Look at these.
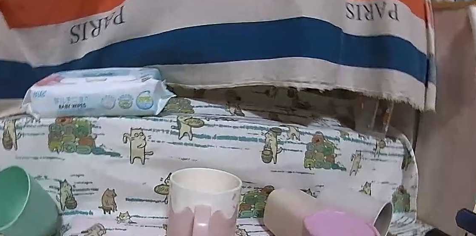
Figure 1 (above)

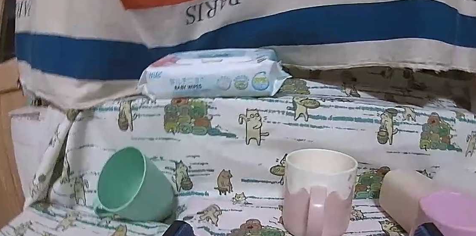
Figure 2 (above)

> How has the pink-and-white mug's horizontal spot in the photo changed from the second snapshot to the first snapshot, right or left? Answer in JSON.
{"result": "left"}
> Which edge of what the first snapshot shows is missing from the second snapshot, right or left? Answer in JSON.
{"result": "right"}
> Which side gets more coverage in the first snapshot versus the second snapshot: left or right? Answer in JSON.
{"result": "right"}
